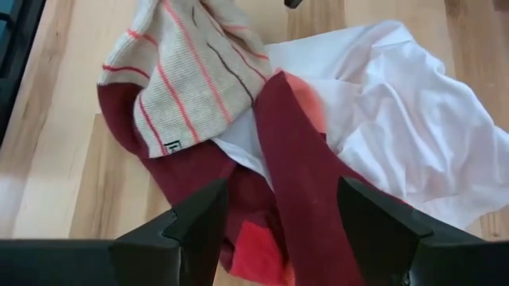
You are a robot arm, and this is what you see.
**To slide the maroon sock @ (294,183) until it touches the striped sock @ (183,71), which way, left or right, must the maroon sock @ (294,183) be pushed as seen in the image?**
left

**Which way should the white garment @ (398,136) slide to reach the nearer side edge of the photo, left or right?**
right

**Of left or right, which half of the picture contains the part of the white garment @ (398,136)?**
right

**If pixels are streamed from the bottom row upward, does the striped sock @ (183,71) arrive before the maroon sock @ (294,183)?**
no

